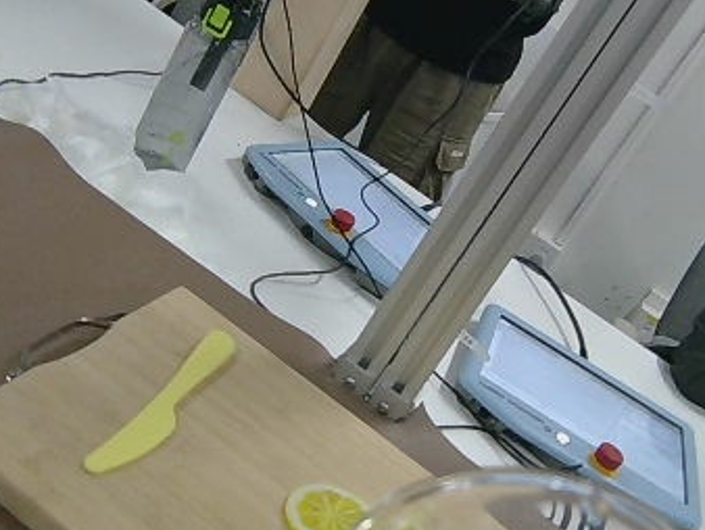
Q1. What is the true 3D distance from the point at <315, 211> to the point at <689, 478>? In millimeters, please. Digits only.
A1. 527

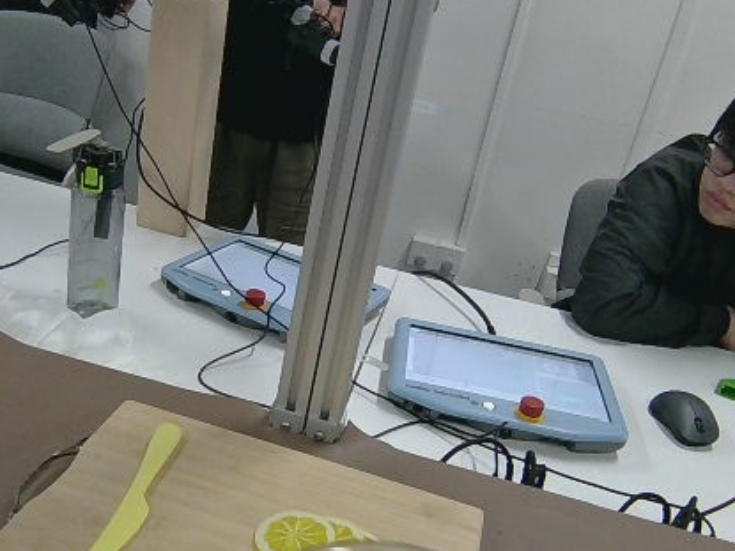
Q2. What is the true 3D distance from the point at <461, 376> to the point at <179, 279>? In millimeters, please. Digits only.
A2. 430

